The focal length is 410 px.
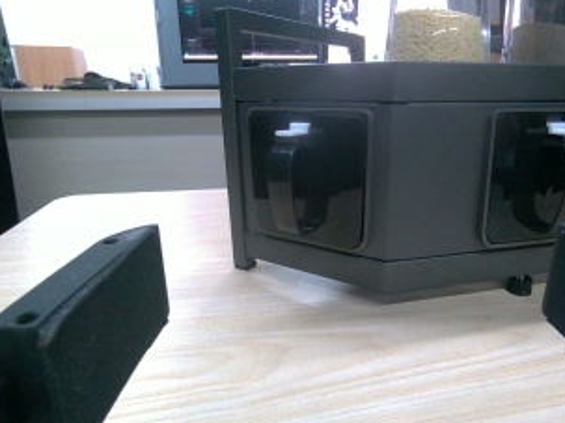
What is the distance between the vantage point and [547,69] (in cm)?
22.8

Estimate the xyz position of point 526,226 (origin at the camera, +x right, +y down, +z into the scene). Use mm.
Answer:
(157, 10, 248)

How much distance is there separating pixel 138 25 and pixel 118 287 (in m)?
3.925

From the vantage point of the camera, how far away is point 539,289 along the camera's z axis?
27.4 cm

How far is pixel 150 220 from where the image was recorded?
0.463 m

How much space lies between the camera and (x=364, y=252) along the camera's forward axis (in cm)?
25.1

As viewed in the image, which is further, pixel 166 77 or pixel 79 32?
pixel 79 32

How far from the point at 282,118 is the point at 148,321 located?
0.627 ft

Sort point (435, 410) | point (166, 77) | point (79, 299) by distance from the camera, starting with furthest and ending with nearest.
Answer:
point (166, 77) → point (435, 410) → point (79, 299)

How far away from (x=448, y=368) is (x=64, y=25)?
4.243 meters

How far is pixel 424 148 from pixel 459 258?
78 mm

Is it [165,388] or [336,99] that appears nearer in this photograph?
[165,388]

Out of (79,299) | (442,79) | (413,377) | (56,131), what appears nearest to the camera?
(79,299)

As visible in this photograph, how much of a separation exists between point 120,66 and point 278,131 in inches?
151.96

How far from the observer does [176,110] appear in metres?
1.554

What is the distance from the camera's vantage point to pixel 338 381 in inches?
7.56

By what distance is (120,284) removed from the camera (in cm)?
7.9

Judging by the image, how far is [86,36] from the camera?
3591 mm

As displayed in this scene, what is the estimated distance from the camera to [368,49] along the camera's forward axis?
1.806 meters

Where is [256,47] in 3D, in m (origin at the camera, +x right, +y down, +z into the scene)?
(-0.020, -0.129, 0.321)

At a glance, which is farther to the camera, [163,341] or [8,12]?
[8,12]

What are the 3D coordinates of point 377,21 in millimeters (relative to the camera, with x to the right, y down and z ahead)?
(426, -850, 1774)

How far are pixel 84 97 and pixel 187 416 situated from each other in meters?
1.518
